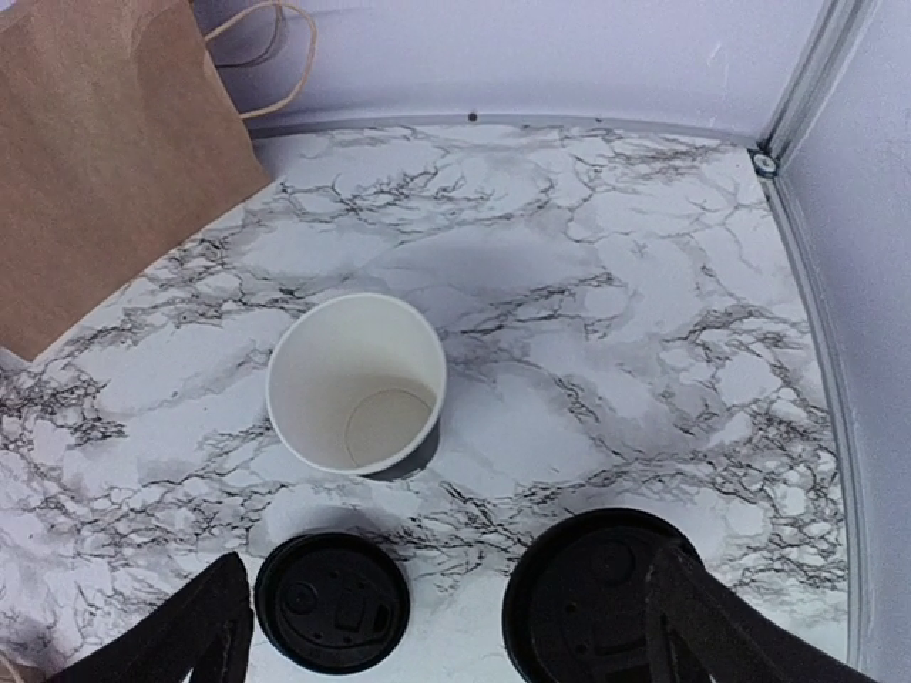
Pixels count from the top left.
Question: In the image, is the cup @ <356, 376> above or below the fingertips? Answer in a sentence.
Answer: The cup @ <356, 376> appears above the fingertips in the image.

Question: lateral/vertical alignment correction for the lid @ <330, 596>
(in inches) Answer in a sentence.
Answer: In its own frame, the gripper should go toward the lid @ <330, 596> by 2.5 inches to the left and 6.0 inches down.

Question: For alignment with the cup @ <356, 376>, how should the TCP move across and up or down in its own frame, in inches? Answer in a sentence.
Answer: Move the gripper 2.1 inches to the left and 2.6 inches down.

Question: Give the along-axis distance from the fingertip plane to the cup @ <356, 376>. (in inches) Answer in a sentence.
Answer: Ignoring sideways offset, the cup @ <356, 376> is ahead of the fingertips along the gripper's pointing direction by 7.8 inches.

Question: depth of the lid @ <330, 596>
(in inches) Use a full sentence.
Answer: The distance between the camera and the lid @ <330, 596> comes out to 9.7 inches.

